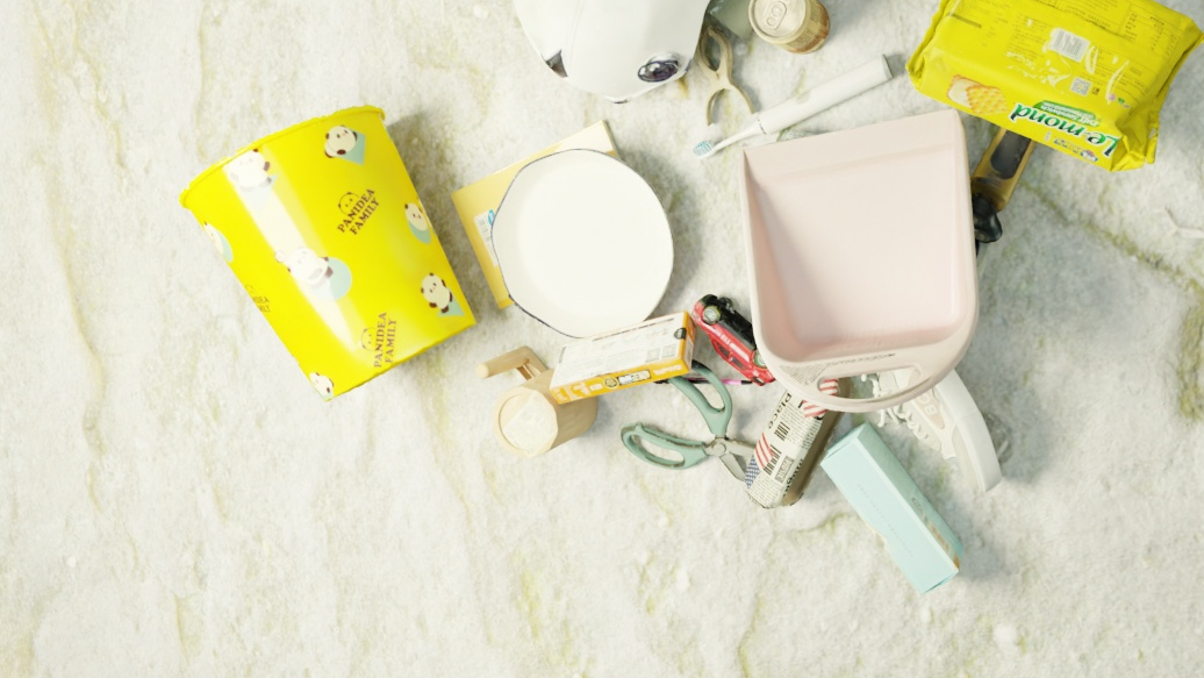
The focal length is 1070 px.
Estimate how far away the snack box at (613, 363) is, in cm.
112.4
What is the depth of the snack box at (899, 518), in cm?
110.2
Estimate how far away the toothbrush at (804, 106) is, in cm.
109.4
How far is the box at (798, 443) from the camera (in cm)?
110.5
